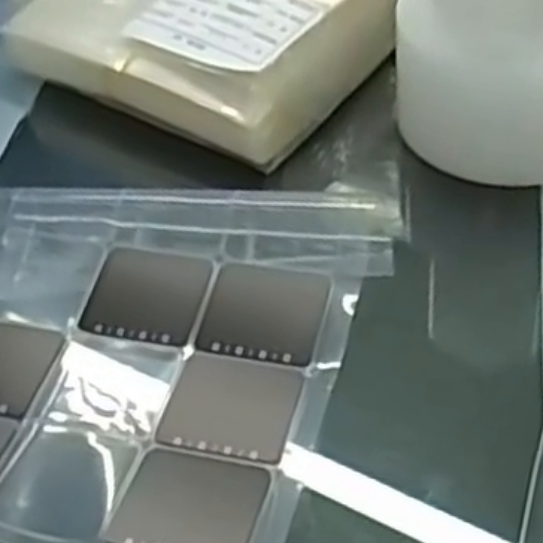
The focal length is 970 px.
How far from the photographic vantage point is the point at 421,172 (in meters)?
0.568

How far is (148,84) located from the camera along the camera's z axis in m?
0.540

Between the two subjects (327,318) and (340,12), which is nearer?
(327,318)

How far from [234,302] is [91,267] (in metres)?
0.081

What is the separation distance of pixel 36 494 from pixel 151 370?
7.6 cm

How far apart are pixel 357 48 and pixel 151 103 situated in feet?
0.398

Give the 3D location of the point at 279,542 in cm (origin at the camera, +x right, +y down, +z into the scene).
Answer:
(0.3, 10.6, 37.6)

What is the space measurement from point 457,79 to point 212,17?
142 millimetres

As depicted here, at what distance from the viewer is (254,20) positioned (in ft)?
1.757

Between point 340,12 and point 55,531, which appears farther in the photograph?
point 340,12

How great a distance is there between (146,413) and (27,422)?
0.053m

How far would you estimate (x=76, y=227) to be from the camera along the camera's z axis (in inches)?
19.91

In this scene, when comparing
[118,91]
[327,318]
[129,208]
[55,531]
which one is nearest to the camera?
[55,531]

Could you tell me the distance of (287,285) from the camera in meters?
0.466

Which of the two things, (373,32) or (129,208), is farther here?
(373,32)

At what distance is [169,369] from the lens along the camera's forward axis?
445 mm

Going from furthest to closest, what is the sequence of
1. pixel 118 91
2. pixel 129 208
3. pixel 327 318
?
pixel 118 91 → pixel 129 208 → pixel 327 318

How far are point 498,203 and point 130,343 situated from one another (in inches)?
9.21

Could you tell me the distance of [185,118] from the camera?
53.5 cm

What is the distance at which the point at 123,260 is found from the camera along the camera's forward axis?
0.486m

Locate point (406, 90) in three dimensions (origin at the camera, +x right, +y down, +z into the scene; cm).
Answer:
(7.4, -10.0, 53.5)

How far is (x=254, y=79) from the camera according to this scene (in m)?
0.506

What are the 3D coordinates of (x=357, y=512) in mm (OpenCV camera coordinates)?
(34, 96, 384)
